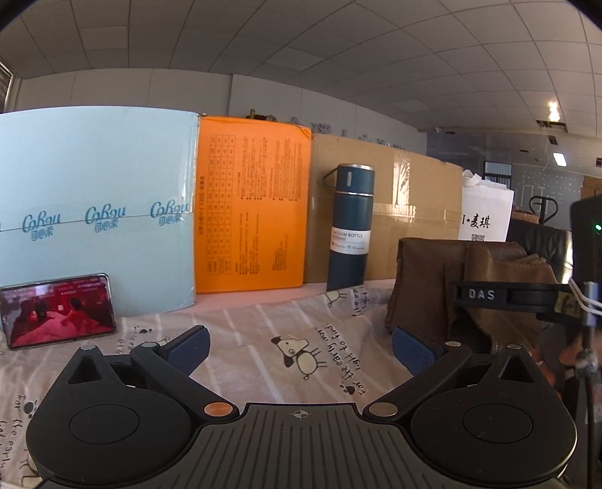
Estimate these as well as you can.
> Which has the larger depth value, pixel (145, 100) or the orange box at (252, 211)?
pixel (145, 100)
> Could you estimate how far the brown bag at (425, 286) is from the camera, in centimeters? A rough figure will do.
approximately 30 centimeters
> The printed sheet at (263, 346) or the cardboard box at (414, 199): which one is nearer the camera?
the printed sheet
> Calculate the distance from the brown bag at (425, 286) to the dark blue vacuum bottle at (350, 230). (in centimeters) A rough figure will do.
approximately 18 centimeters
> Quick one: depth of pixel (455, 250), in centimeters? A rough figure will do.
approximately 33 centimeters
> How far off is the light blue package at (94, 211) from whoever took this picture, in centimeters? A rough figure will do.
approximately 27 centimeters
